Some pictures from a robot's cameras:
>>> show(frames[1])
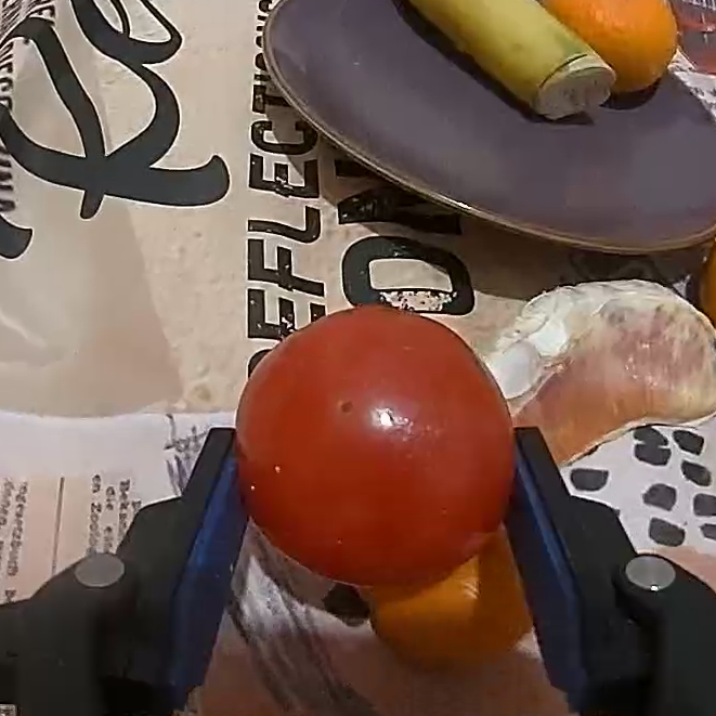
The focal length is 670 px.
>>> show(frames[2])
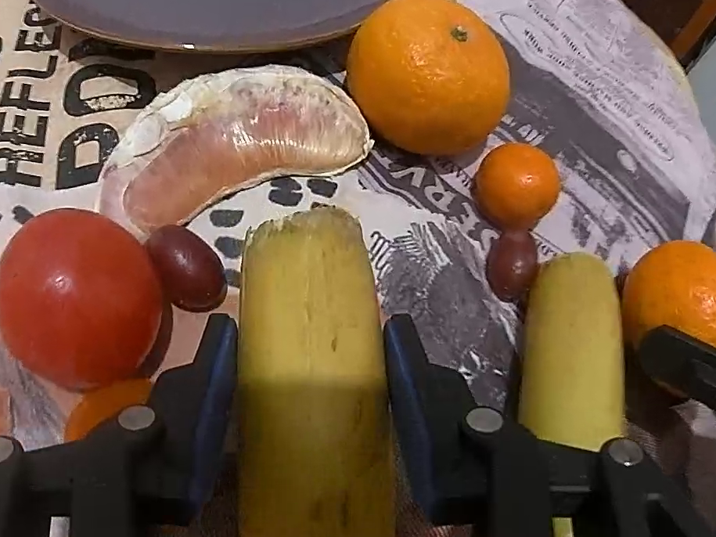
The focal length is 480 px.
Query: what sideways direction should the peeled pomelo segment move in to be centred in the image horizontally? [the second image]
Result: right
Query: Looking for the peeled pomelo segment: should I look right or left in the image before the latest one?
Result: right
